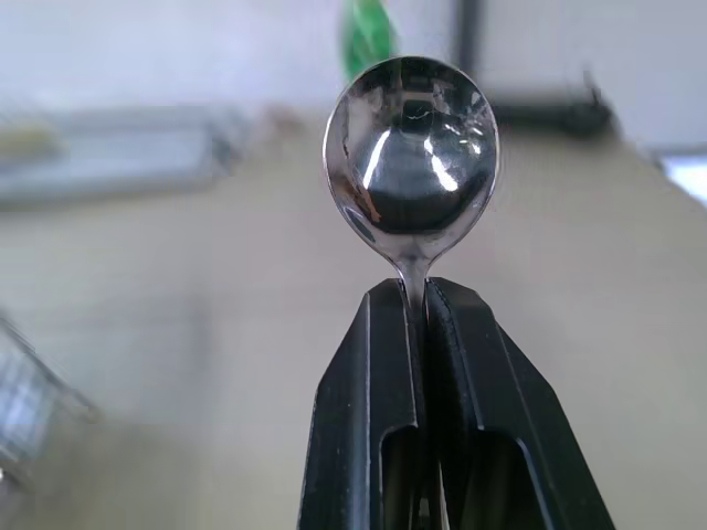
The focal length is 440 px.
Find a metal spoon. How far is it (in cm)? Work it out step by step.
Pixel: (411, 137)
Edge pixels: (323, 140), (475, 220)
Span in pixels = √((475 − 323)² + (220 − 140)²) = 172 px
Actual span ≈ 4.2 cm
Depth = focal length × actual span / span in pixels = 440 × 4.2 / 172 = 10.7 cm
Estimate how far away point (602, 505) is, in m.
0.053
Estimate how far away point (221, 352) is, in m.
0.270
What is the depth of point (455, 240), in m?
0.105
